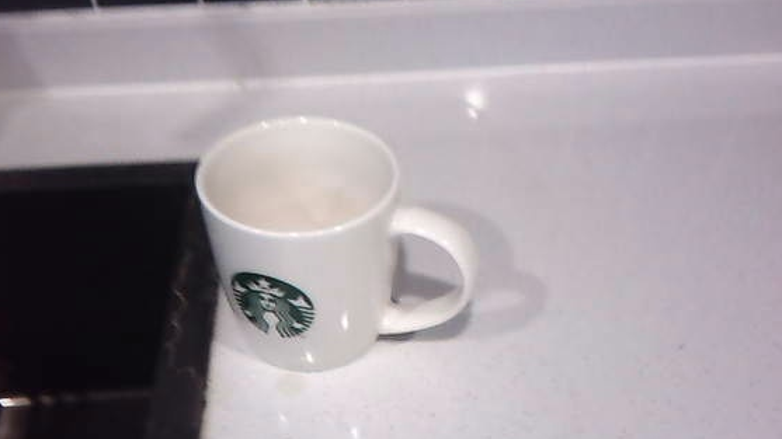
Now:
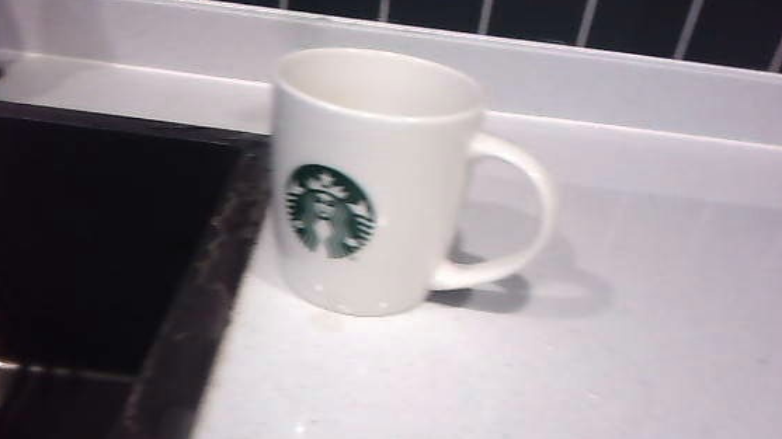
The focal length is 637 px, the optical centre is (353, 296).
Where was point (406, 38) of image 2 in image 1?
[330, 21]
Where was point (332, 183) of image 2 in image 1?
[269, 285]
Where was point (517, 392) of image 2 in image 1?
[463, 428]
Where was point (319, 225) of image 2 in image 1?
[267, 315]
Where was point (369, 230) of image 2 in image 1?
[312, 316]
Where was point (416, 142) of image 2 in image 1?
[336, 247]
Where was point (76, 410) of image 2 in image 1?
[92, 429]
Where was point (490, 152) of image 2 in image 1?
[409, 230]
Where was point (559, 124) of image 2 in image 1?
[497, 76]
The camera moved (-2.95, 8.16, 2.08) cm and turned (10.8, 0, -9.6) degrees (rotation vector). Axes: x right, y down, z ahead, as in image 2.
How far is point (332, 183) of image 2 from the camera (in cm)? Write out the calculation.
In image 1: (269, 285)
Lens distortion: small
Without the rotation = (269, 285) rotated by (-10.8, 0, 9.6) degrees = (261, 391)
Shift in y = 391 - 183 = 208 px
Pixels from centre = 391 - 296 = 95 px
Depth = (focal length · move down - pixels from centre · move ahead) / shift = (637 · 8.16 - 95 · 2.08) / 208 = (5197.92 - 197.6) / 208 = 5000.32 / 208 = 24.0 cm
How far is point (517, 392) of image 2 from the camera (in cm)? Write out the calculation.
In image 1: (463, 428)
Lens distortion: small
Without the rotation = (463, 428) rotated by (-10.8, 0, 9.6) degrees = (434, 577)
Shift in y = 577 - 392 = 185 px
Pixels from centre = 577 - 296 = 281 px
Depth = (focal length · move down - pixels from centre · move ahead) / shift = (637 · 8.16 - 281 · 2.08) / 185 = (5197.92 - 584.48) / 185 = 4613.44 / 185 = 24.9 cm
